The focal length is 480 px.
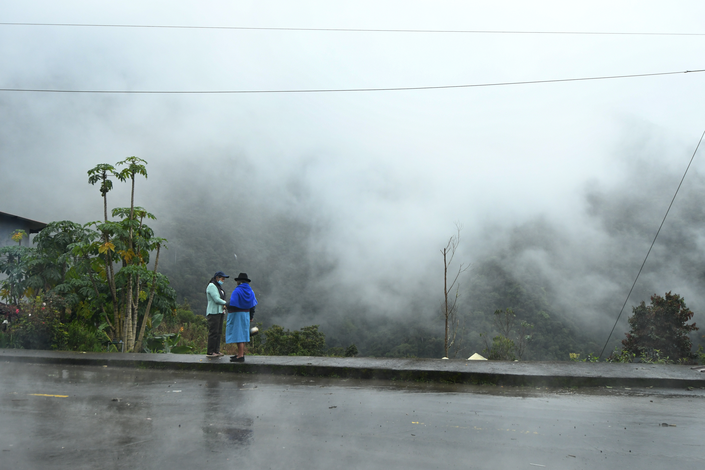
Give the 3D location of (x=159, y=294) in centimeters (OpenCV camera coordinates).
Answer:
(-533, 166, 1327)

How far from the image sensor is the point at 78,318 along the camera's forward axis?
1267cm

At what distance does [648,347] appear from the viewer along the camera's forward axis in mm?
21562

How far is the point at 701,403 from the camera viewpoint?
5586 millimetres

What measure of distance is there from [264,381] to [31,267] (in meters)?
9.62

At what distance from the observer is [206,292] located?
9.65m

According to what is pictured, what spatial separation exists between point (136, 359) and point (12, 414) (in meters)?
4.08

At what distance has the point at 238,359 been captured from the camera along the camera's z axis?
28.3 feet

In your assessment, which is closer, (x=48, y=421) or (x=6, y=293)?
(x=48, y=421)

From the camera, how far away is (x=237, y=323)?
29.5ft

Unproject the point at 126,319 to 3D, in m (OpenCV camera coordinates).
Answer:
(-5.78, 2.17, 12.30)

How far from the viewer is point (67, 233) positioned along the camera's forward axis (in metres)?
13.1

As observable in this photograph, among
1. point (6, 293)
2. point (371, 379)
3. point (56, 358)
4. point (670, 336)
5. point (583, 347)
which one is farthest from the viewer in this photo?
point (583, 347)

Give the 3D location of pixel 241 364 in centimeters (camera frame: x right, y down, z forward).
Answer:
(-194, 227, 842)

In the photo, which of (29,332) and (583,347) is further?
(583,347)

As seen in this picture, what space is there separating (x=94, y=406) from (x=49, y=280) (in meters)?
9.37

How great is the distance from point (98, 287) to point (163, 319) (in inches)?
150

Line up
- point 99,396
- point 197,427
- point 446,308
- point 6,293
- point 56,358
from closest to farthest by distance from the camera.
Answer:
1. point 197,427
2. point 99,396
3. point 56,358
4. point 446,308
5. point 6,293

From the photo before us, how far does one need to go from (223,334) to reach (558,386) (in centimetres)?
2318

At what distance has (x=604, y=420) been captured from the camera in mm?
4801

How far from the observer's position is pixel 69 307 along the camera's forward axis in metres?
12.5

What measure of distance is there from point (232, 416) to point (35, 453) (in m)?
1.78

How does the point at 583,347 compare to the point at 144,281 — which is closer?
the point at 144,281
